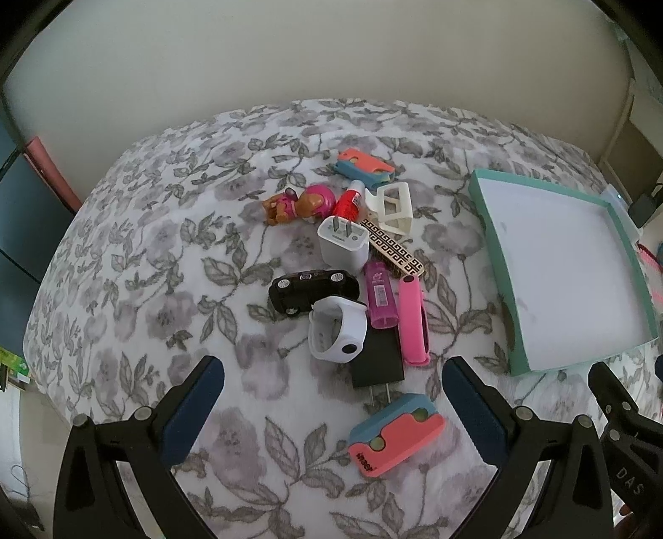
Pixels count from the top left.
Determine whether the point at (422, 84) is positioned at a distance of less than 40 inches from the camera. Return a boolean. True
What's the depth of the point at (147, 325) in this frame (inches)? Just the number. 9.3
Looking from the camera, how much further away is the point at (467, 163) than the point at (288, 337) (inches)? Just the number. 3.5
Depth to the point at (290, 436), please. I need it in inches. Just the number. 6.7
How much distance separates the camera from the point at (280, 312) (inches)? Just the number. 8.8
